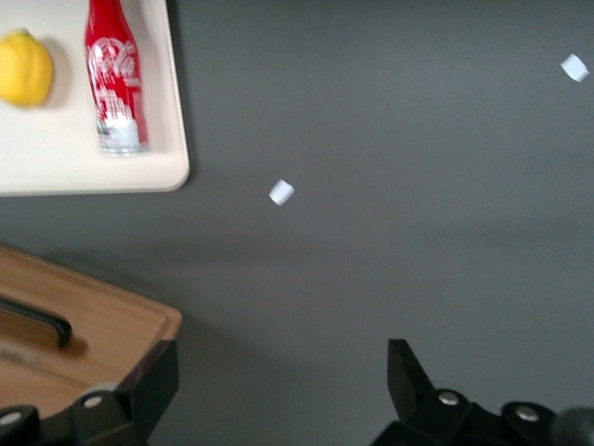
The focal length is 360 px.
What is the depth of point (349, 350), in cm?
55.4
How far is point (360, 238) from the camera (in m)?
0.49
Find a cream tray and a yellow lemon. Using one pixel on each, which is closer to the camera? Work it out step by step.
Cream tray: pixel (56, 166), depth ~ 45.0 cm
Yellow lemon: pixel (25, 66), depth ~ 37.4 cm
Comparison: 37.4 < 45.0
Answer: yellow lemon
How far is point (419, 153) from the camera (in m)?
0.45
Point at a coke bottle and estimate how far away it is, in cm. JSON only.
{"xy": [113, 72], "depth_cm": 36.8}
